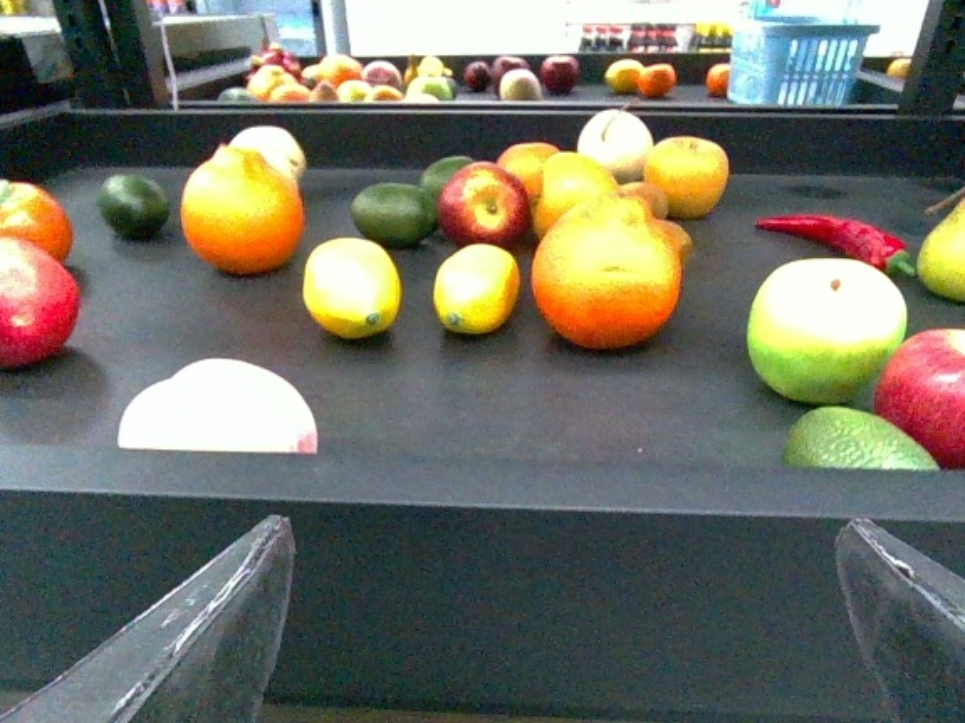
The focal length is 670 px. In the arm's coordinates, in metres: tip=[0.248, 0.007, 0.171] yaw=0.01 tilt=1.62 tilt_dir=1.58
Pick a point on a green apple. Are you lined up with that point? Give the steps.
Green apple: at (824, 327)
Spot straight below the gripper: below the image
Error right in the image ≈ 0.152 m
Error up in the image ≈ 0.239 m
Image right, in the arm's axes = (cos(yaw), sin(yaw)) = (cos(0.01), sin(0.01)) = (1.000, 0.010)
Image up, in the arm's axes = (-sin(yaw), cos(yaw)) = (-0.010, 1.000)
Move = error right * image right + error up * image up = 0.152 * (1.000, 0.010) + 0.239 * (-0.010, 1.000) = (0.150, 0.241) m
Target = tip + move = (0.248, 0.007) + (0.150, 0.241) = (0.398, 0.248) m
Distance to move = sqrt(0.150^2 + 0.241^2) = 0.284 m
Lined up (within 0.02 m)? 0.284 >= 0.02, so no
